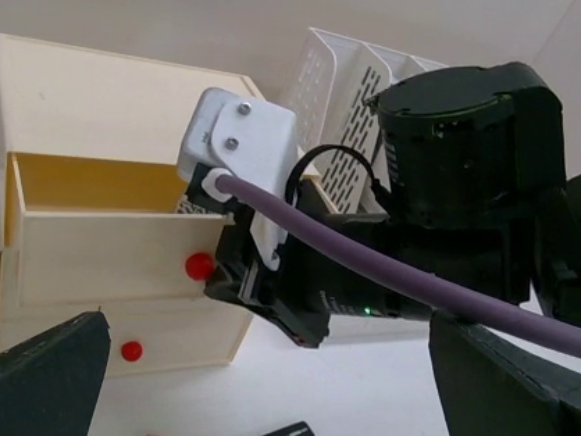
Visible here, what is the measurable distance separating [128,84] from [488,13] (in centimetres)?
64.6

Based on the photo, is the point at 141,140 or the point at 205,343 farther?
the point at 205,343

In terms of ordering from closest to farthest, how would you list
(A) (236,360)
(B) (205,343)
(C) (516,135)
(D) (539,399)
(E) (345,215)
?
(D) (539,399) → (C) (516,135) → (E) (345,215) → (B) (205,343) → (A) (236,360)

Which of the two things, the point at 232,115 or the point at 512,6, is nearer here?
the point at 232,115

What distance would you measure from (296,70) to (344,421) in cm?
42.4

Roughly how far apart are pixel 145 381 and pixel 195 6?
449mm

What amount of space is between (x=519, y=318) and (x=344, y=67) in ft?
2.057

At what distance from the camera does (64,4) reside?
62.1 cm

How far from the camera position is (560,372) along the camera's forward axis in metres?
0.094

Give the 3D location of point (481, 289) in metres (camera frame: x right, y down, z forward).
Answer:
(0.087, 0.033, 0.245)

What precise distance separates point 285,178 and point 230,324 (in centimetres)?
29.4

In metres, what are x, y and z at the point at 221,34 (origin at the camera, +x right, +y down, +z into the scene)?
(-0.089, -0.235, 0.718)

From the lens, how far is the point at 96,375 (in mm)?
140

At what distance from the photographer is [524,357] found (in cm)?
10.2

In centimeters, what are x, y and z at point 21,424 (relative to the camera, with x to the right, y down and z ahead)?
(-5.2, 4.0, 10.0)

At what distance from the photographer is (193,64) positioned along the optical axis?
0.729m

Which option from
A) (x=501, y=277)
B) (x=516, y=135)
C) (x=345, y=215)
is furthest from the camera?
(x=345, y=215)

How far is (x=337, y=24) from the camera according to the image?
30.61 inches

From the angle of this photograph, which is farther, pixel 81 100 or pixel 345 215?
pixel 81 100

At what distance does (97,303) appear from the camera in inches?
14.97

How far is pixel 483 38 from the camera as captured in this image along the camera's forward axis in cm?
90.1

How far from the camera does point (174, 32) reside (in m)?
0.692

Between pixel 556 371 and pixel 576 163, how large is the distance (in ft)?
3.068
